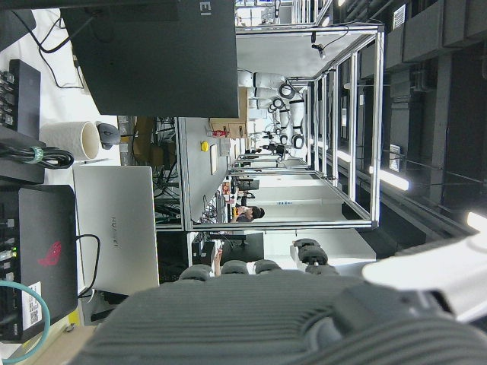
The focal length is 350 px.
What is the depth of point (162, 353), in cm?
7.9
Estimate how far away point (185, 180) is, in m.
1.856
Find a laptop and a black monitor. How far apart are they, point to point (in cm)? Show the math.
Laptop: pixel (114, 228), depth ≈ 85.7 cm
Black monitor: pixel (151, 53), depth ≈ 69.1 cm
Difference in the image plane ≈ 38.7 cm
Depth difference = 85.7 - 69.1 = 16.6 cm
Total distance = √(difference in the image plane² + depth difference²) = √(38.7² + 16.6²) = 42.1 cm
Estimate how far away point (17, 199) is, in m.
0.598
